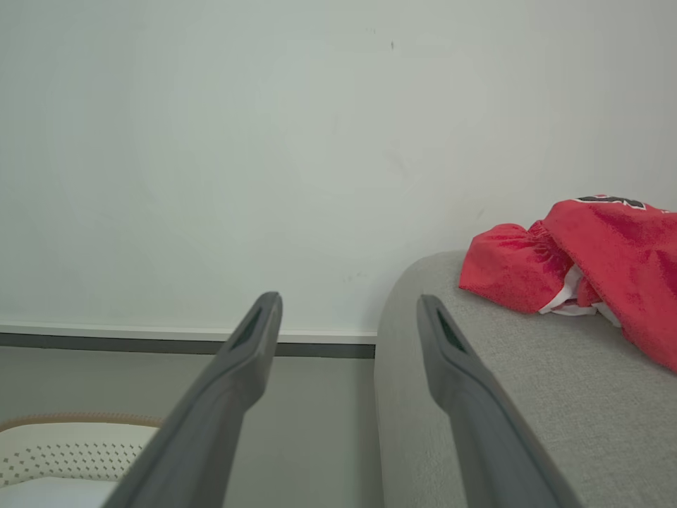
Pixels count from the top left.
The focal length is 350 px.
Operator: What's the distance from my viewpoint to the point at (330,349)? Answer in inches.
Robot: 29.2
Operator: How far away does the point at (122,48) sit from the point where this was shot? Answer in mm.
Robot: 512
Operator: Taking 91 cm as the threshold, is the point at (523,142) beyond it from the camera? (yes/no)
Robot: no
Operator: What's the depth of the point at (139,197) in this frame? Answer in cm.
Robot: 60.9
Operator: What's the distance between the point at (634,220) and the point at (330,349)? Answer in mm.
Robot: 587
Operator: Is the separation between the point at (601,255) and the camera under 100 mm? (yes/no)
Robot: no
